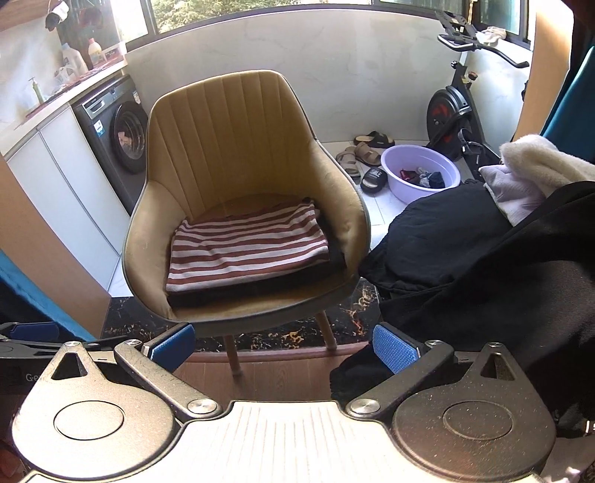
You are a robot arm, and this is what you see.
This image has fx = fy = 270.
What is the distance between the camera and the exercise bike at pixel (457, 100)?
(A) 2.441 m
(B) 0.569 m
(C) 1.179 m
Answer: C
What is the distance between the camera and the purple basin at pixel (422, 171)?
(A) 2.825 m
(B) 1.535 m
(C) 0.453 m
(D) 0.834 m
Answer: B
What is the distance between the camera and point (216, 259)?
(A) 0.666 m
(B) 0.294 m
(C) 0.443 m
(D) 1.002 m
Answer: A
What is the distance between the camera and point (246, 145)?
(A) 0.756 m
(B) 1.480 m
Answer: A
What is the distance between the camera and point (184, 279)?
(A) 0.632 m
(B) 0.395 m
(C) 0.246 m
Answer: A
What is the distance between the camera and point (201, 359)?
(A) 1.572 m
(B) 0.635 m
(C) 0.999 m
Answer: C
